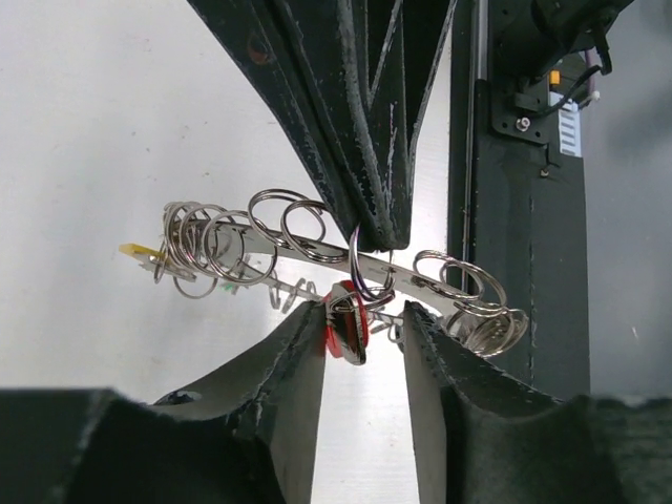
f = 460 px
1. Let me know the depth of the spot at x=127, y=356. Report lengths in cm. Digits only.
33.3
2. How far away from the viewer does the spot at x=329, y=53 sit? Report lengths in cm. Digits only.
9.0
3. closer one? the spot at x=180, y=349 / the spot at x=485, y=93
spot at x=180, y=349
4. Is it more than 21 cm from the camera to the spot at x=389, y=447? Answer yes or no.
Yes.
5. Camera distance of the spot at x=168, y=364? Report lengths in cm. Digits only.
33.8
6. The spot at x=389, y=447 and the spot at x=180, y=349: distance? Report lengths in cm. Digits only.
17.9
7. how far between the spot at x=127, y=356 and the spot at x=168, y=364
Report lengths in cm. Digits only.
2.8
8. Give me the range from the camera to the spot at x=209, y=432. Report lengths in cm. Digits only.
4.4
